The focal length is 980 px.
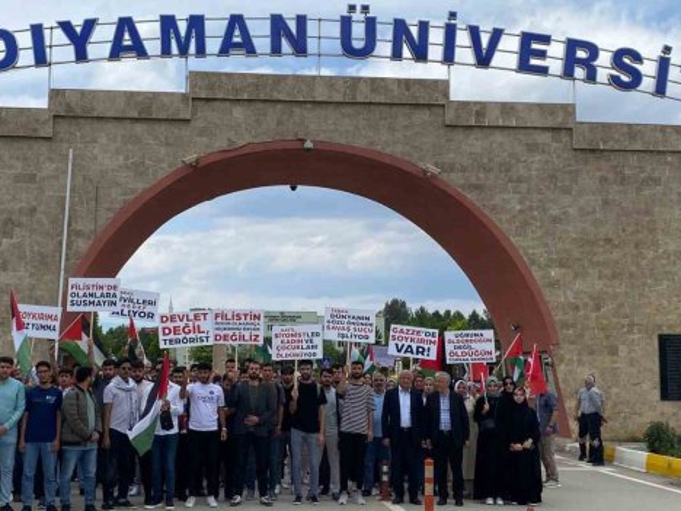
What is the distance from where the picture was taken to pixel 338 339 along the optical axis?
17122mm

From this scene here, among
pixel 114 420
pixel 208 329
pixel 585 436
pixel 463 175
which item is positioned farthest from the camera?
pixel 463 175

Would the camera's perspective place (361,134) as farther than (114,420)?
Yes

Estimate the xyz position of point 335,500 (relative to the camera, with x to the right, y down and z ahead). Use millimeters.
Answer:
(-72, 3393, 13625)

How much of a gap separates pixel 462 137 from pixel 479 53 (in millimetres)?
2041

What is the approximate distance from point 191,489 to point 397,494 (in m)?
2.83

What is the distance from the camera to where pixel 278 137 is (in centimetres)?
2271

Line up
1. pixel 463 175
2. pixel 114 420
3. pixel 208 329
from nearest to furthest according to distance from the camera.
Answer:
pixel 114 420 → pixel 208 329 → pixel 463 175

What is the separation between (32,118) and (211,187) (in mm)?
4590

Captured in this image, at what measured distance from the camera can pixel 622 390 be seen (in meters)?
23.3

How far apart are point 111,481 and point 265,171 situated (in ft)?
41.9

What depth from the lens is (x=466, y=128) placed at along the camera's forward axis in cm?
2359

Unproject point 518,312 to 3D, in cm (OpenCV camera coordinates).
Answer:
(441, 140, 2448)

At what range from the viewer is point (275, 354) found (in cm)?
1606

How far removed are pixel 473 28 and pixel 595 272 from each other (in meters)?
6.52

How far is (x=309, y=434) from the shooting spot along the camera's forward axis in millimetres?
13501

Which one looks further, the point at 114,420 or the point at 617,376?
the point at 617,376

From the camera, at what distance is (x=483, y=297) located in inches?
1036

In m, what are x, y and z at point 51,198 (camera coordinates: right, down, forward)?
(-6.58, -1.29, 22.11)

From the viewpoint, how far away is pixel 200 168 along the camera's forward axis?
2258 cm

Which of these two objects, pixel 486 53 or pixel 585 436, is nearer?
pixel 585 436

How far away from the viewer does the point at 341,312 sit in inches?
675

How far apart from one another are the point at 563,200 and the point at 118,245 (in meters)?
10.7
